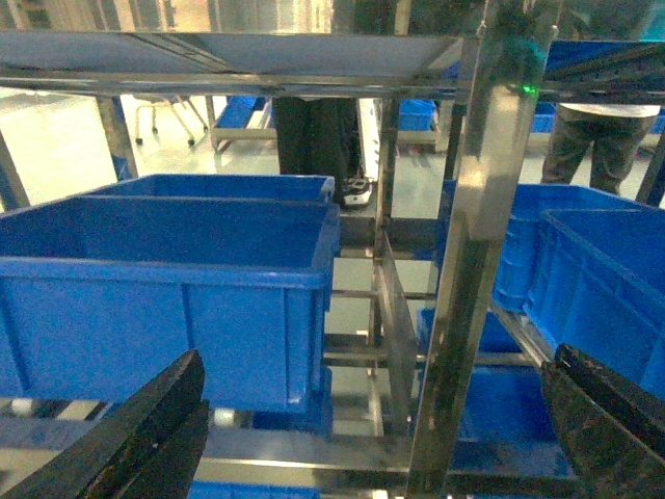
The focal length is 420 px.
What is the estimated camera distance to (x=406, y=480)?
0.417 meters

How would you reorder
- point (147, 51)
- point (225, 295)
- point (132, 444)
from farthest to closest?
point (225, 295), point (147, 51), point (132, 444)

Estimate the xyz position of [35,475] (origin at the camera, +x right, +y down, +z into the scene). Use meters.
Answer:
(-0.047, 0.033, 0.064)

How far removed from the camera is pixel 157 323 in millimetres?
426

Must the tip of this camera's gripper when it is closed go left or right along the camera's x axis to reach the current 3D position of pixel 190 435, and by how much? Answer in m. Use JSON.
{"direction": "left", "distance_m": 0.042}

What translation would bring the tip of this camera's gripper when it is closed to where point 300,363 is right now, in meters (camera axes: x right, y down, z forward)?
(-0.053, 0.087, 0.343)

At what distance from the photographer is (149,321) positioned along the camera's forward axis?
0.426 m

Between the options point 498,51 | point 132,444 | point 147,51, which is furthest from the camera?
point 147,51

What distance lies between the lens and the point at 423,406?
35.7 centimetres

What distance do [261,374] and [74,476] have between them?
39.6 cm

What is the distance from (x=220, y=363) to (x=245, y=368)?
2.7 centimetres

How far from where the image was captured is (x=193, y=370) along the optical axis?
96 millimetres

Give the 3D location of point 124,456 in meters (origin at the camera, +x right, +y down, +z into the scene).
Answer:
(-0.037, 0.033, 0.070)

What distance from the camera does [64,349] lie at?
0.451 metres

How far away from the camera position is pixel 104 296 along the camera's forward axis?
0.415 metres

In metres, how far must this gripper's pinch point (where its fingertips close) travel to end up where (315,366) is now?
0.374

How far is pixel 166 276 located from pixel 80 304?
11.1 cm

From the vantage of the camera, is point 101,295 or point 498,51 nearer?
point 498,51

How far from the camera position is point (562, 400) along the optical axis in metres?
0.094

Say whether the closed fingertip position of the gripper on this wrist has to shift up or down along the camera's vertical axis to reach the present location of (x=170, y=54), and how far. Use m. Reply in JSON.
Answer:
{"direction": "up", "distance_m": 0.194}

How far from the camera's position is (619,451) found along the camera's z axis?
7.8 cm

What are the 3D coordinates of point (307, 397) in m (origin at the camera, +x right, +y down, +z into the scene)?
(-0.039, 0.153, 0.463)

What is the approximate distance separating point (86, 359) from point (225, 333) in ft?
0.542

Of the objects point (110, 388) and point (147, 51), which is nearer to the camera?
point (147, 51)

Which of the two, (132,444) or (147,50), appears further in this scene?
(147,50)

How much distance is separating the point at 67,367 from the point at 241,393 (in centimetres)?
19.5

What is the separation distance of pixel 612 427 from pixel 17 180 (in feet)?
4.384
